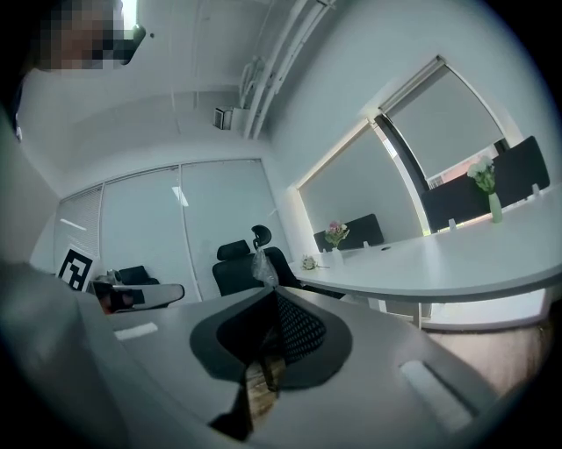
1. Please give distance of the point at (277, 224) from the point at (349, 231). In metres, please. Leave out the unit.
0.89
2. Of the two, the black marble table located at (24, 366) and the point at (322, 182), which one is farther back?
not in view
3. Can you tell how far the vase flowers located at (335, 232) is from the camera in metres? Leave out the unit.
0.81
